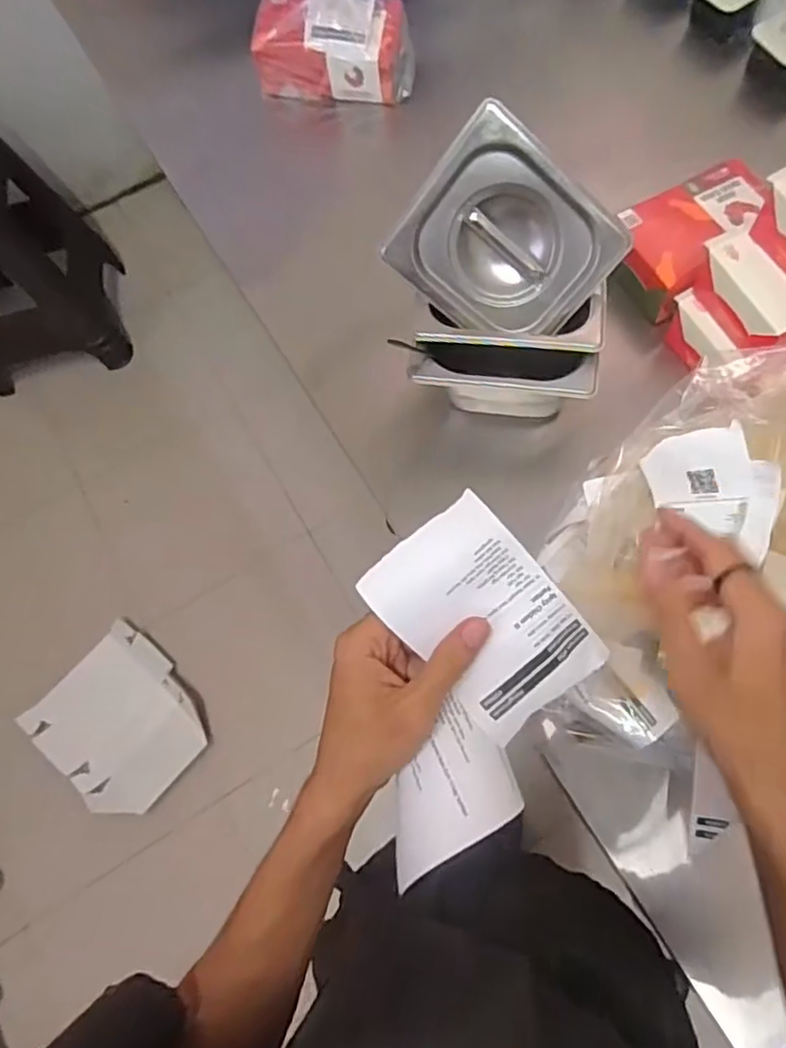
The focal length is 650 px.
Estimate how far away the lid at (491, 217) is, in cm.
60.8
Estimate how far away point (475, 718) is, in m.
0.31
